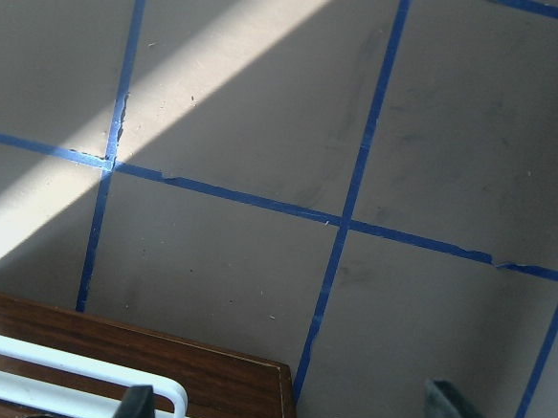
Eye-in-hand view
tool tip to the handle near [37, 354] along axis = 5.5 inches
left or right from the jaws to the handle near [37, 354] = Left
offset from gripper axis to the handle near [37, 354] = 6.3 inches to the left, 1.6 inches down
